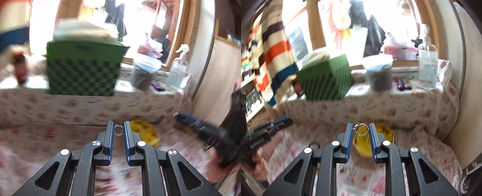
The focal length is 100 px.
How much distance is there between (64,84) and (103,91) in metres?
0.098

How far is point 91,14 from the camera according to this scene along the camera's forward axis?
1.487 ft

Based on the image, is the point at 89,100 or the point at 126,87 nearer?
the point at 89,100

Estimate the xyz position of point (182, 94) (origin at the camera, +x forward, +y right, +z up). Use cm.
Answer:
(38.6, 27.0, 1.4)

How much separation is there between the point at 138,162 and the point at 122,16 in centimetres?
71.2

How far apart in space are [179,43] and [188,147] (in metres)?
0.499

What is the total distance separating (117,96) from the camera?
0.295 metres

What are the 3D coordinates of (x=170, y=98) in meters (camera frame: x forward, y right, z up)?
(0.368, 0.197, 0.000)

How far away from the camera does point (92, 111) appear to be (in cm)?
30.3

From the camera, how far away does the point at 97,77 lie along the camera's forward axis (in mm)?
219

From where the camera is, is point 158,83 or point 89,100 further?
point 158,83

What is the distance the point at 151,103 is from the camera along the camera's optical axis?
355mm

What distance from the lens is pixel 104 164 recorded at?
0.211ft

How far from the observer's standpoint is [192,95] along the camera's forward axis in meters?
0.417

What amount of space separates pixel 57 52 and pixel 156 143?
13.87 inches

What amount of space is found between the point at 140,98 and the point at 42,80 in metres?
0.321

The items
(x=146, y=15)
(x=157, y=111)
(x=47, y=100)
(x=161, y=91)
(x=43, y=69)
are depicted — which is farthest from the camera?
(x=146, y=15)

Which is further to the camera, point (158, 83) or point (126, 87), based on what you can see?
point (158, 83)

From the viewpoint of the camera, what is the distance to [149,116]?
396mm

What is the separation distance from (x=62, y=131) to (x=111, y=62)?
26.0 centimetres

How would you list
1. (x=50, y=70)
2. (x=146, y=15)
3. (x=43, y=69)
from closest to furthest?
1. (x=50, y=70)
2. (x=43, y=69)
3. (x=146, y=15)

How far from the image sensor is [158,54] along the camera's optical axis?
19.04 inches

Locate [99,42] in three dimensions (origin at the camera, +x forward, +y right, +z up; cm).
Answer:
(17.3, -4.0, 10.7)
